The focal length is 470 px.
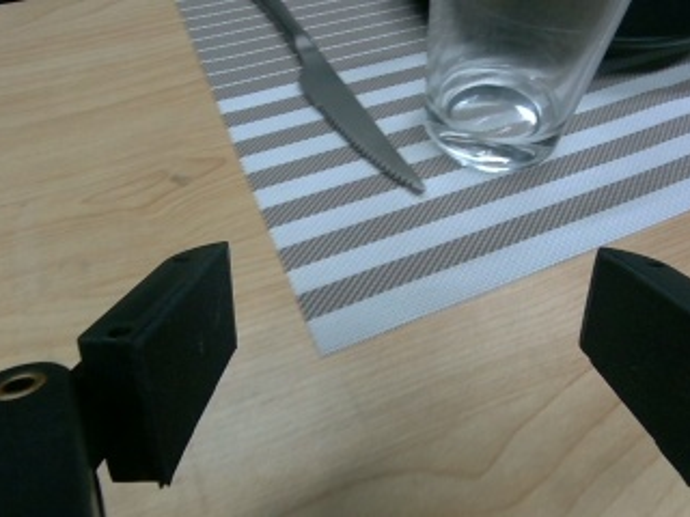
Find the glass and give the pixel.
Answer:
(507, 82)

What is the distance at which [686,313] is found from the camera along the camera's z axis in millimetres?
71

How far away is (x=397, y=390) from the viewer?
151 millimetres

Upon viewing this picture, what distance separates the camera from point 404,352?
159 millimetres

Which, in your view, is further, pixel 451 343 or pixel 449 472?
pixel 451 343

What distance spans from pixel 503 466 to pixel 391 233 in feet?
0.304

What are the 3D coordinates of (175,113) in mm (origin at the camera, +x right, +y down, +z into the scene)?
(-84, -73, 237)

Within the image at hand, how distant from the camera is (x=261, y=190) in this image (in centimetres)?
20.4

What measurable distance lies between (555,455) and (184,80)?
0.800ft

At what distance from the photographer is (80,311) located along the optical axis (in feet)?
0.566

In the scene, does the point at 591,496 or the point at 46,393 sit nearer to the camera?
the point at 46,393

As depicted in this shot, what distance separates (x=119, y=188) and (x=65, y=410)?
0.169 m

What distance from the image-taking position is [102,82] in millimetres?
254

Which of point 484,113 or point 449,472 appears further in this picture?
point 484,113

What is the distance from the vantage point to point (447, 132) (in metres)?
0.215

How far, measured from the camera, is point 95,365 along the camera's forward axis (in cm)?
6.7

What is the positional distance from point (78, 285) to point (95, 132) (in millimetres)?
90

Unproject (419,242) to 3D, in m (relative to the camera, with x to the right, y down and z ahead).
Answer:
(0.030, -0.006, 0.185)
